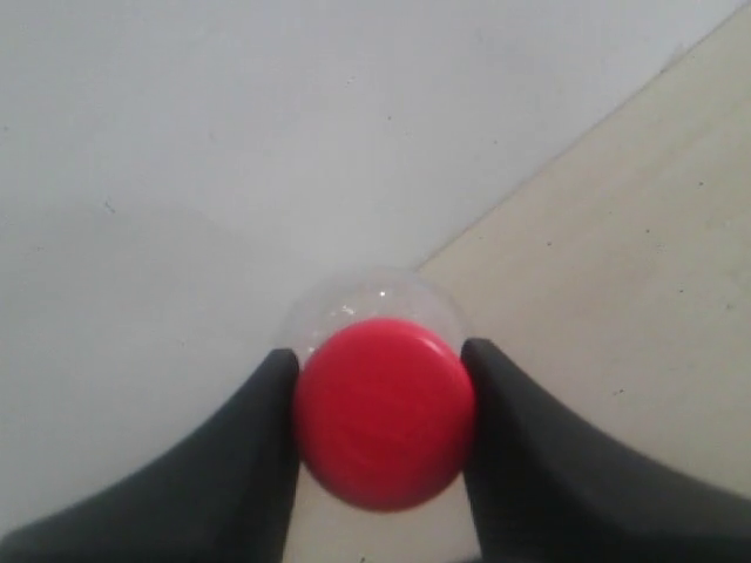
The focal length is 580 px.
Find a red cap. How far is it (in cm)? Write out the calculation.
Position in the image: (384, 393)
Endpoints: (384, 319), (384, 509)
Span in the image = 509 - 319 = 190 px
Actual span ≈ 3.5 cm
Depth = focal length × actual span / span in the image = 580 × 3.5 / 190 = 10.7 cm
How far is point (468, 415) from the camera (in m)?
0.110
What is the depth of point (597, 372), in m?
0.314
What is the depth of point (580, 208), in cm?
38.3
